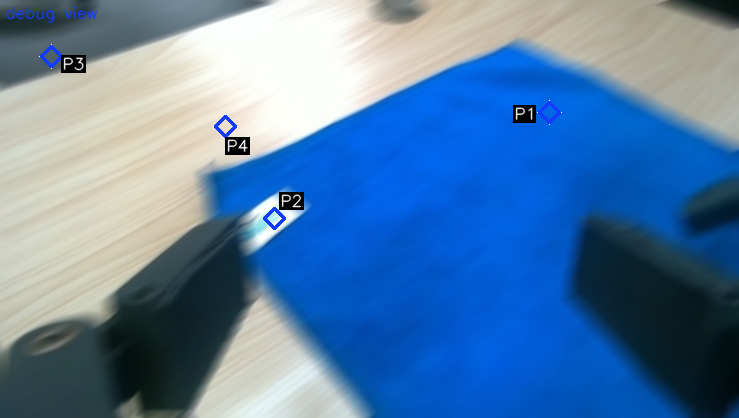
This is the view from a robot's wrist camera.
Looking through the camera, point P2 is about 21.0 centimetres away.
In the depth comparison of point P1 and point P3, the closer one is point P1.
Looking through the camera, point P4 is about 25.6 centimetres away.
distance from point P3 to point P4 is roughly 148.1 centimetres
